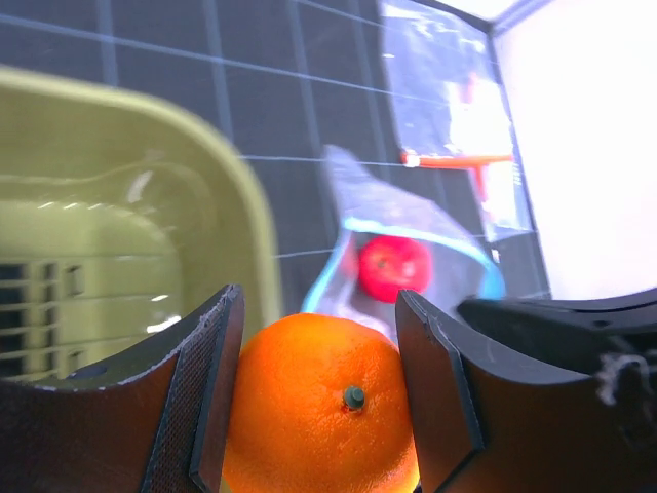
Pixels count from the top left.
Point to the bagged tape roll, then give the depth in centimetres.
I don't see the bagged tape roll anywhere in the frame.
